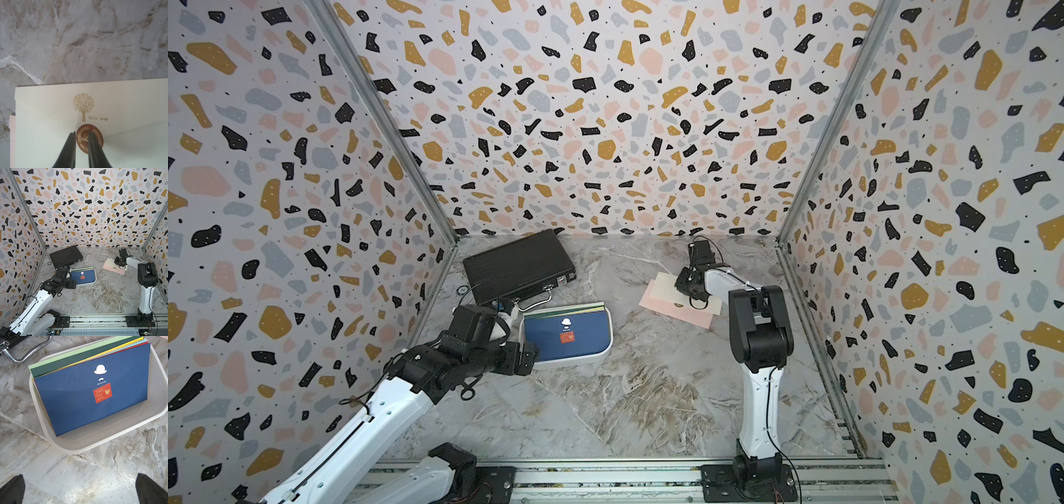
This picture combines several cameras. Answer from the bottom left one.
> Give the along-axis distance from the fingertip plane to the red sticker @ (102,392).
15.6 centimeters
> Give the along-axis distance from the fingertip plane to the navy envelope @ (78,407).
13.8 centimeters
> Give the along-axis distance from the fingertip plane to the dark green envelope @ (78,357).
16.0 centimeters
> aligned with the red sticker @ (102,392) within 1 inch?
No
